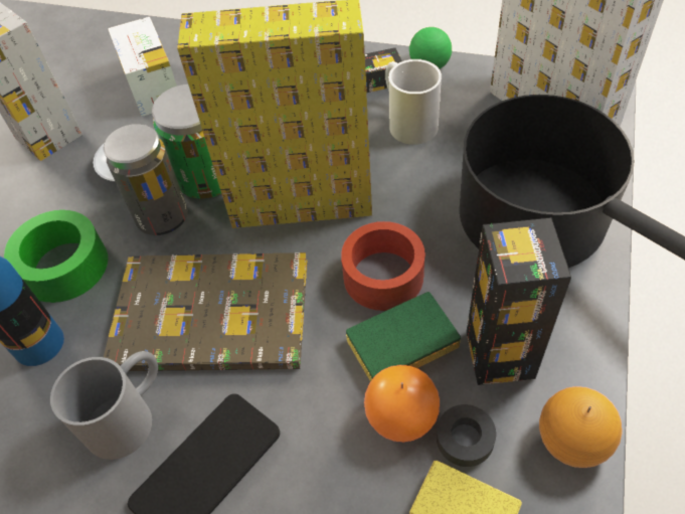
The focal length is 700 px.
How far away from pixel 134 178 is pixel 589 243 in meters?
0.55

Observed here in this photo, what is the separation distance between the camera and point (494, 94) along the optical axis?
1.06 meters

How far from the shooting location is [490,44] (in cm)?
231.1

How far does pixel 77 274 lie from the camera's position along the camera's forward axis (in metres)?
0.86

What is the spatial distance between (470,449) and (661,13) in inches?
84.85

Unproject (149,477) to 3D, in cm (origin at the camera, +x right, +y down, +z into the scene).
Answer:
(-20.2, 23.0, 73.3)

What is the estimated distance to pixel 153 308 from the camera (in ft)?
2.79

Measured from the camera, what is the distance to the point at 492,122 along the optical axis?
90.0 cm

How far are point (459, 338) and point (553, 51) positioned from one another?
1.336 feet

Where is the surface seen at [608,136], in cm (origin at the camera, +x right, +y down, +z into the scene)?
(33.3, -15.1, 86.7)

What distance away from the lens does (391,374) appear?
0.72 meters

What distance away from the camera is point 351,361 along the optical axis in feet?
2.65

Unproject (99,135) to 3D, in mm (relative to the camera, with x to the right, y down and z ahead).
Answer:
(-365, -183, 1062)

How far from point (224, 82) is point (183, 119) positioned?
14.8 cm

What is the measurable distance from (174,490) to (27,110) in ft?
1.88

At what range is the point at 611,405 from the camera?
68.5cm

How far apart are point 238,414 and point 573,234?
1.419ft

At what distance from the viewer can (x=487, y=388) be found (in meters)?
0.78
